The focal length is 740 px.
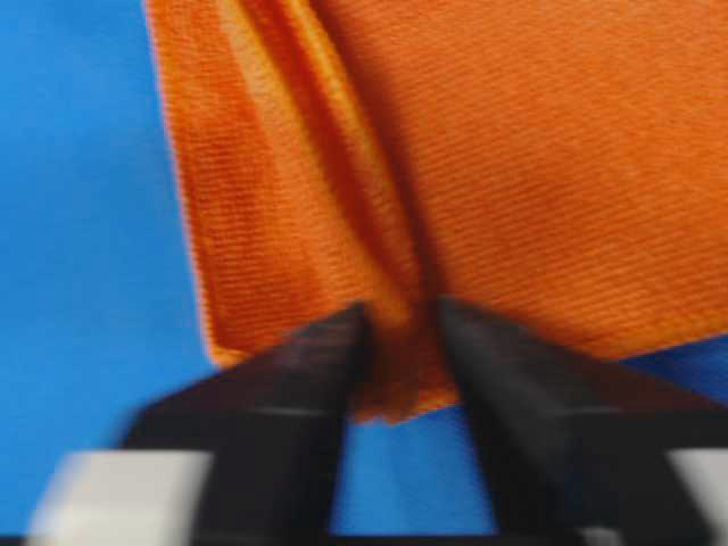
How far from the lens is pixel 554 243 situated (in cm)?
16.3

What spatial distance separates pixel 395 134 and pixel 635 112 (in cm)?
5.5

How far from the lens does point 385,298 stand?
0.172 m

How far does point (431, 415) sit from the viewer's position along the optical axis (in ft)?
0.585

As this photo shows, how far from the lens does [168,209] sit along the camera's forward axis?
7.70 inches

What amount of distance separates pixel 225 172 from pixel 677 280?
10.8 centimetres

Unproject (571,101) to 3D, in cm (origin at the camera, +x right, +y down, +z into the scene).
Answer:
(4.7, -4.0, 16.4)

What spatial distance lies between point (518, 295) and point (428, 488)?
52 mm

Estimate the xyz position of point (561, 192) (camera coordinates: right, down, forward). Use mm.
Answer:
(45, -20, 164)

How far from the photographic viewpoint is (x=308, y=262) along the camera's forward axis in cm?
18.1

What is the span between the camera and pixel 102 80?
7.84 inches

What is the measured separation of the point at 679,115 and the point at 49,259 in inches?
6.39

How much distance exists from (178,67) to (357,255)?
0.067 meters

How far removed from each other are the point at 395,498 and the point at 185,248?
0.274ft

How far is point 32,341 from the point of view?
203 mm

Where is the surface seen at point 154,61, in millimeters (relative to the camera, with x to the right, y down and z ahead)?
(-55, -59, 197)

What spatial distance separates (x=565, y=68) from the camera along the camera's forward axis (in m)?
0.164

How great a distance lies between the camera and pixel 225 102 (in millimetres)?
185
